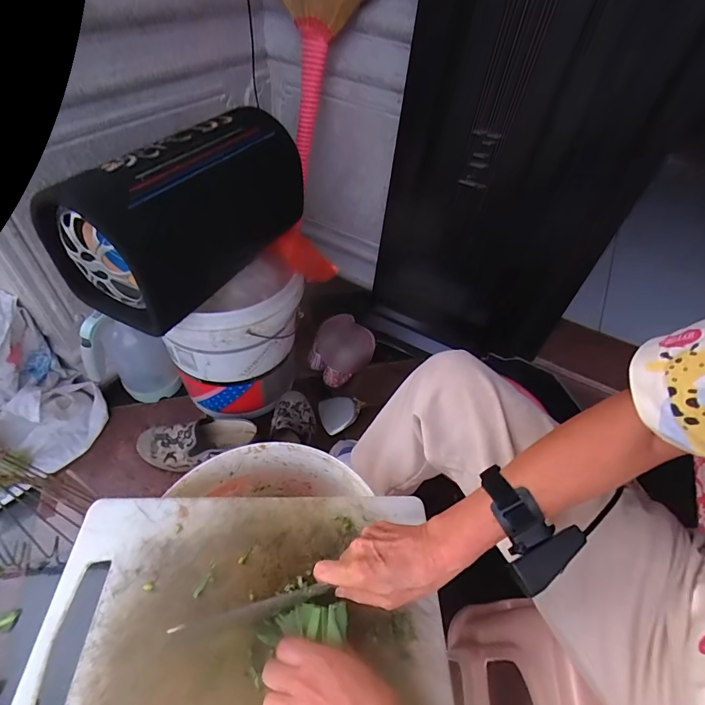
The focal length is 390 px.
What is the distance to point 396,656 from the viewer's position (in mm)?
390

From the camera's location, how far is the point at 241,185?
661mm

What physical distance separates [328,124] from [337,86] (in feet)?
0.27

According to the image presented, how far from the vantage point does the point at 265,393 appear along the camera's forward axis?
96.7 centimetres

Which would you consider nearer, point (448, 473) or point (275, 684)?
point (275, 684)

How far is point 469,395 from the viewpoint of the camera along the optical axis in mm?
460

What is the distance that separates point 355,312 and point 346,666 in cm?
110.8

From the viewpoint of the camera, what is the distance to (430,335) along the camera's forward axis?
1.13m

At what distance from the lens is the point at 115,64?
2.146ft

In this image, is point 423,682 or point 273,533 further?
point 273,533

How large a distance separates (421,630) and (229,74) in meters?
1.03

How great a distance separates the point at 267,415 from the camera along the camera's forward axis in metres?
0.94

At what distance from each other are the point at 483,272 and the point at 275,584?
90.2 centimetres

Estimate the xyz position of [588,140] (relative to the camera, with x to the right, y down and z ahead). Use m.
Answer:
(0.518, -0.466, 0.860)

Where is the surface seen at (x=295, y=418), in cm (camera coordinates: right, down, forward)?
(-12.8, 14.9, 88.5)

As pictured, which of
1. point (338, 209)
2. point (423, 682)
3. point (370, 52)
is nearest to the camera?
point (423, 682)

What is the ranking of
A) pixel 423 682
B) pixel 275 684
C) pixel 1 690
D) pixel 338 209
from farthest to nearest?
pixel 338 209 > pixel 1 690 > pixel 423 682 > pixel 275 684

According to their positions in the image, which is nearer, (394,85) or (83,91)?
(83,91)

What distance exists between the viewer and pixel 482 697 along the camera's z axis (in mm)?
545

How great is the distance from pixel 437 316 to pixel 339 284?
1.208ft

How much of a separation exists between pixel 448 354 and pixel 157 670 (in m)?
0.45

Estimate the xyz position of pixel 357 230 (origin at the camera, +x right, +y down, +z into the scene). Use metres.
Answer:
(0.015, -0.355, 1.140)

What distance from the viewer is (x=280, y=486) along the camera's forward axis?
24.97 inches
